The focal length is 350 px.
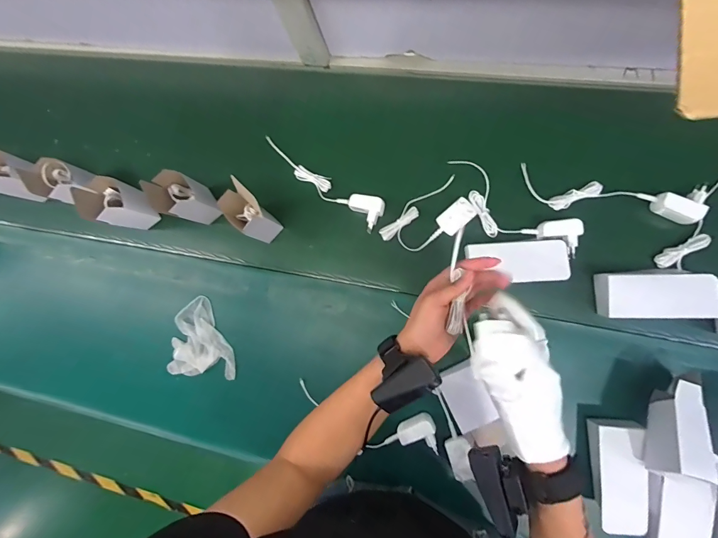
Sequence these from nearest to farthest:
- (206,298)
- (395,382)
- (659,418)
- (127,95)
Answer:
(395,382)
(659,418)
(206,298)
(127,95)

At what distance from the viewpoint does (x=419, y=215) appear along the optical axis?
622mm

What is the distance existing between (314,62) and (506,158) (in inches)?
15.89

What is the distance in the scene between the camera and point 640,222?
575 mm

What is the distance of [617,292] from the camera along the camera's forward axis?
51.8cm

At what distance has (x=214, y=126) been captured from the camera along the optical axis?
0.944 meters

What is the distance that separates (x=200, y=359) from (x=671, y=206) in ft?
2.716

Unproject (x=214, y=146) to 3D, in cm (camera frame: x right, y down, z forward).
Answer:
(-39.2, -33.2, 96.0)

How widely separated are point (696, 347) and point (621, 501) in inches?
9.98

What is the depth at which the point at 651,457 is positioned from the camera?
0.478m

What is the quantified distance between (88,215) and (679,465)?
94.7 centimetres

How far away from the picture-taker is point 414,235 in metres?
0.624

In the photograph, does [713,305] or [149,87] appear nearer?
[713,305]

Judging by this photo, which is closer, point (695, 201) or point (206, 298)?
point (695, 201)

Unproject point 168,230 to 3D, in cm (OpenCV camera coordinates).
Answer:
(-40.0, -8.0, 74.4)

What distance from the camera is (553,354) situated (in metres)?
0.603

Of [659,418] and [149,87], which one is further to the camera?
[149,87]

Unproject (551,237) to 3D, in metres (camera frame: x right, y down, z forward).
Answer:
(0.303, -0.049, 0.559)

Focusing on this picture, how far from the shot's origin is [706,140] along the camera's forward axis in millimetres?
516

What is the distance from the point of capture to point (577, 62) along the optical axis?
50.7 cm

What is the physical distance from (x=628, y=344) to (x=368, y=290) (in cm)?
41.0

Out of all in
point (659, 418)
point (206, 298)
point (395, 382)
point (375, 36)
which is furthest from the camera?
point (206, 298)

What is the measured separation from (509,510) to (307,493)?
20.3cm
